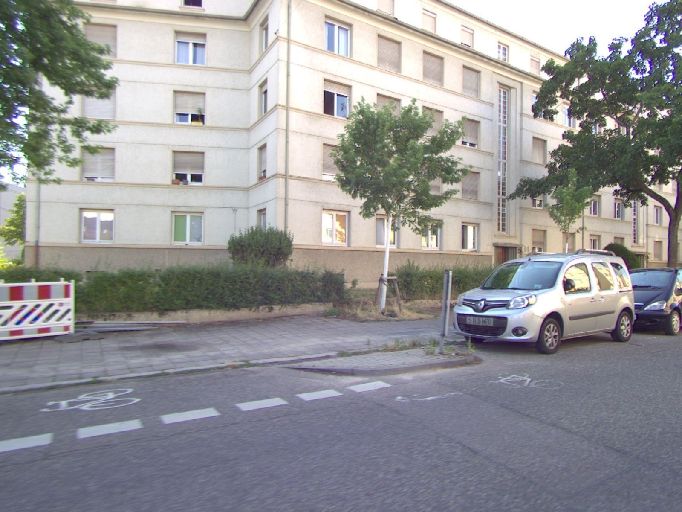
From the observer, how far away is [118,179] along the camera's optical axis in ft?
68.1

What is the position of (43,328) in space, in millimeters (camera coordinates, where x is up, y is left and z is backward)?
(-1262, 5380, -7404)

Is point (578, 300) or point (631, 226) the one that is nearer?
point (578, 300)

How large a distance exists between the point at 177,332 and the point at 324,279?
4592 millimetres

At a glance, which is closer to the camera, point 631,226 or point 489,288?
point 489,288

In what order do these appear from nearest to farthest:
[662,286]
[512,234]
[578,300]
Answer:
[578,300], [662,286], [512,234]

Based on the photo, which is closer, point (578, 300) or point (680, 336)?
point (578, 300)

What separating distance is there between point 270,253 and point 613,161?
17008 millimetres

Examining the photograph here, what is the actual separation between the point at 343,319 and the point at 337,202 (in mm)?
10830

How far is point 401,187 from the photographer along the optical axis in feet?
40.0

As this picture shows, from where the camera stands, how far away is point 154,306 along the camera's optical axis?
31.5ft

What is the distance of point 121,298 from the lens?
9231mm

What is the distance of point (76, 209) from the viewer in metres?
20.4

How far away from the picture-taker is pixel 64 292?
7542mm

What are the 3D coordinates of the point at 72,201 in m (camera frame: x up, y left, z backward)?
(2.59, 13.35, -20.42)

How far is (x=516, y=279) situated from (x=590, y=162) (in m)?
15.7

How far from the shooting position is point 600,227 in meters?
33.9

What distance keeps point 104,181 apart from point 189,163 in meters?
4.19

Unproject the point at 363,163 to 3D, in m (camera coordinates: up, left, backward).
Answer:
(2.52, -0.62, -11.96)

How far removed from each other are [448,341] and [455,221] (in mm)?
17495

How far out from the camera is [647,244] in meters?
38.1

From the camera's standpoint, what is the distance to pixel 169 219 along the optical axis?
70.1 feet

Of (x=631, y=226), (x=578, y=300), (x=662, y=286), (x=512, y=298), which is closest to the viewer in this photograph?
(x=512, y=298)
